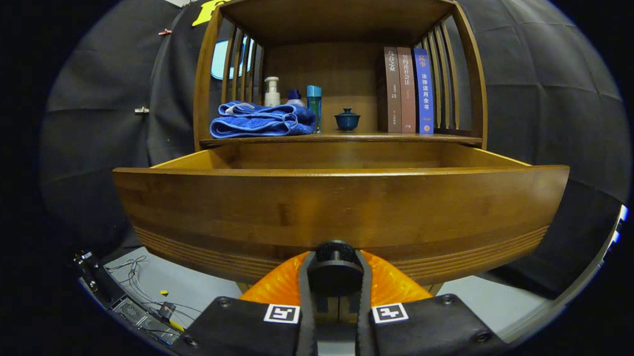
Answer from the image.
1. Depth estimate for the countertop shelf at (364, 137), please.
The countertop shelf at (364, 137) appears at a camera distance of 31 cm.
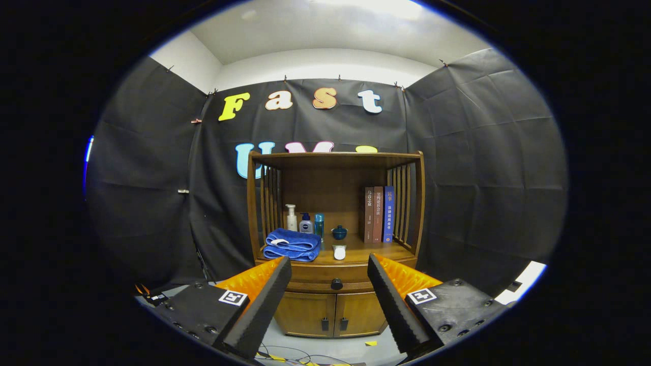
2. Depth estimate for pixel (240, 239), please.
Pixel (240, 239) appears at a camera distance of 111 cm.
